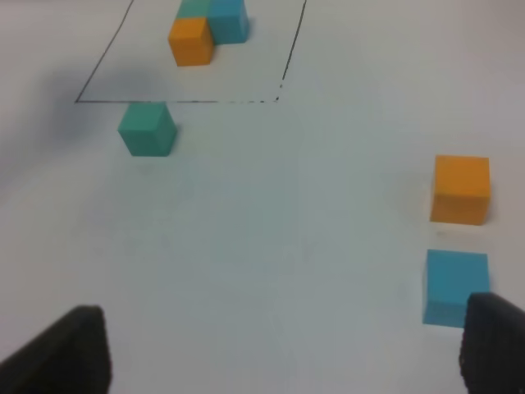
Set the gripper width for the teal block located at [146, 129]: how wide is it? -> ~5.7 cm
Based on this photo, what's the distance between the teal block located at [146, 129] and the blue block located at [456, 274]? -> ~29.1 cm
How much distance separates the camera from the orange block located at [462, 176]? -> ~37.4 cm
